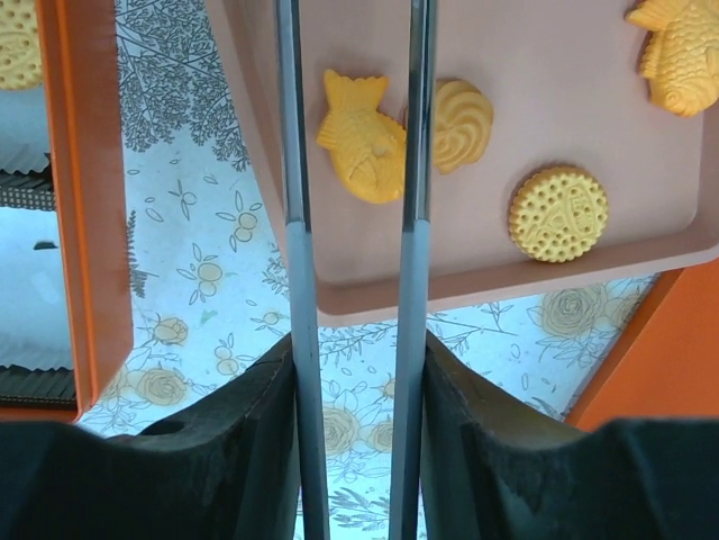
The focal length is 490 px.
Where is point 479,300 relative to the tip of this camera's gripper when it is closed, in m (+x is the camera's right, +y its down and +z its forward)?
(0.060, -0.004, 0.095)

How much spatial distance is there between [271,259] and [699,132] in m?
0.23

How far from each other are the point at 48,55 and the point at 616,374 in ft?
1.11

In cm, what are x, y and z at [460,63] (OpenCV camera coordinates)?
(4.5, -9.3, 22.0)

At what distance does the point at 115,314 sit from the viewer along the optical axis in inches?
9.75

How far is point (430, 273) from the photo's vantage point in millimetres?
257

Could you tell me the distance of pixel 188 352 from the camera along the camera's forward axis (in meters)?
0.28

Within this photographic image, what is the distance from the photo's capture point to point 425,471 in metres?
0.11

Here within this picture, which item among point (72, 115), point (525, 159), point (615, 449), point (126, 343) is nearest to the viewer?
point (615, 449)

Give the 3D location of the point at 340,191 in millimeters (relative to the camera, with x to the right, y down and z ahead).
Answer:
(-9, -38, 238)

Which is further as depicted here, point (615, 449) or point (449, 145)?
point (449, 145)

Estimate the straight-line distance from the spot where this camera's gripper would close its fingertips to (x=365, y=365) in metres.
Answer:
0.15

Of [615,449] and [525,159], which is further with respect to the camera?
[525,159]

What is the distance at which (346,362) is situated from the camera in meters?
0.29

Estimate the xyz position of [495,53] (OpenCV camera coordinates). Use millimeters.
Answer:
(62, -98, 219)

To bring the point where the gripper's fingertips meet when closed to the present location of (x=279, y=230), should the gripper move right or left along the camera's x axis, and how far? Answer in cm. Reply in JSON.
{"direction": "left", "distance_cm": 3.7}

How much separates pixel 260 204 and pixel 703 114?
0.23 metres

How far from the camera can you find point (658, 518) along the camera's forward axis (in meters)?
0.03

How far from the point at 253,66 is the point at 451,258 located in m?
0.13

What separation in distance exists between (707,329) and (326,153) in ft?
0.86

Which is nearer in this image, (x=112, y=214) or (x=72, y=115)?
(x=72, y=115)

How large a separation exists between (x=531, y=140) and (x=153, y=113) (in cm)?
18.3

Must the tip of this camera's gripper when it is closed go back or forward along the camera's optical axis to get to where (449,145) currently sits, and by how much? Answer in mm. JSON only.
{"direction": "forward", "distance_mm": 71}

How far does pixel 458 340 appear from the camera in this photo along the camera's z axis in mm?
294

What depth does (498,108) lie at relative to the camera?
22.8 centimetres

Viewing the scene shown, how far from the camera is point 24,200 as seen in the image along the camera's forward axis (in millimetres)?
200

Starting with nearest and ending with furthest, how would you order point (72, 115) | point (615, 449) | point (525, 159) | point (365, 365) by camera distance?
point (615, 449) < point (72, 115) < point (525, 159) < point (365, 365)
